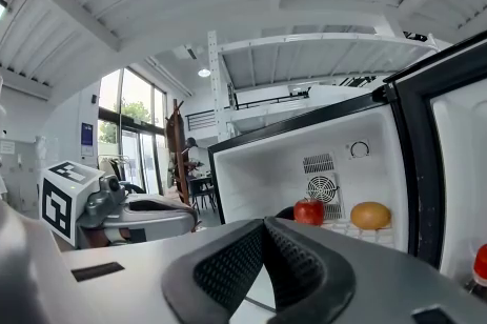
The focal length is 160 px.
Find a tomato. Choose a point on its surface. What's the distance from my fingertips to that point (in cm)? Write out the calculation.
Where the fingertips would meet: at (255, 215), depth ≈ 10.7 cm
Tomato: at (307, 211), depth ≈ 37.0 cm
Forward = object depth - fingertip depth = 37.0 - 10.7 = 26.3 cm
Right of the fingertips ≈ 11.3 cm
Down from the fingertips ≈ 12.6 cm
Total distance = √(forward² + right² + down²) = √(26.3² + 11.3² + 12.6²) = 31.3 cm
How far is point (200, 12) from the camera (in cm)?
137.7
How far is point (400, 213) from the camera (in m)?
0.17
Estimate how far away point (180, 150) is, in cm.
99.5
